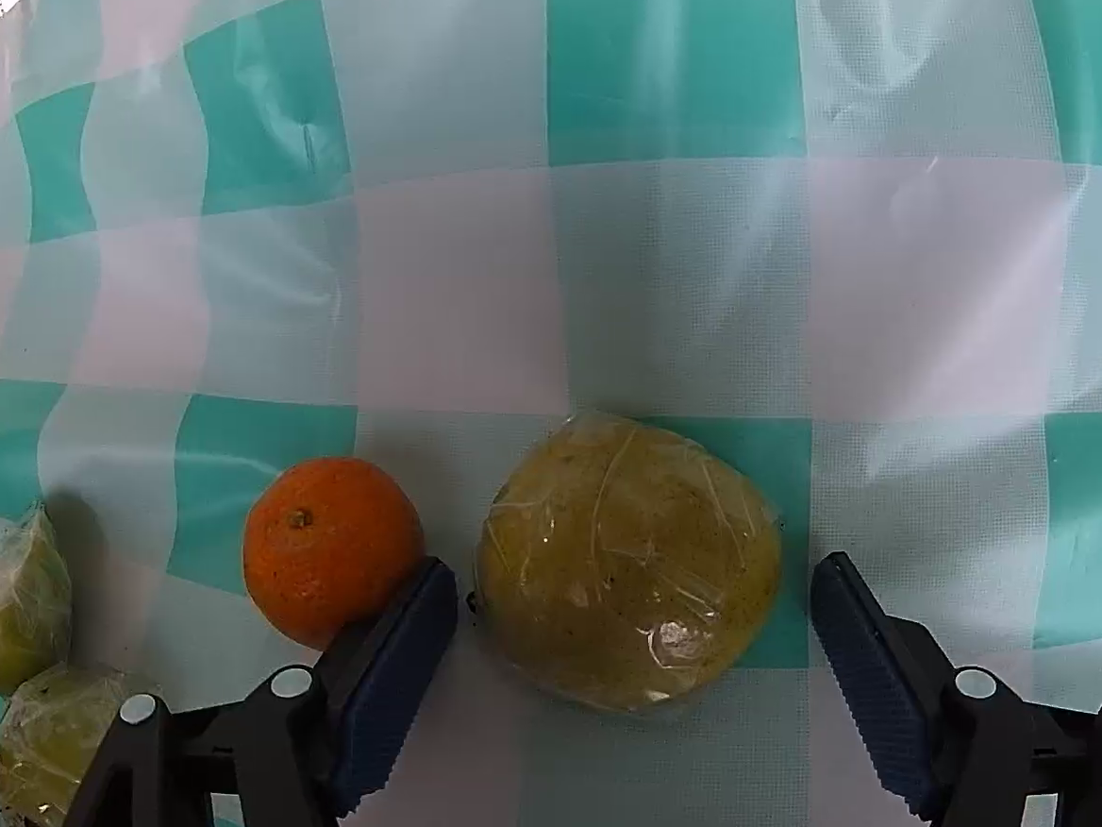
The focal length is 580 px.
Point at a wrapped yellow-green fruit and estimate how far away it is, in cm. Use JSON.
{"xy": [630, 562], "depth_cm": 9.7}
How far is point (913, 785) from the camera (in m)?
0.063
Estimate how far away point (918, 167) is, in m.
0.103
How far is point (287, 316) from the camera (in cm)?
13.8
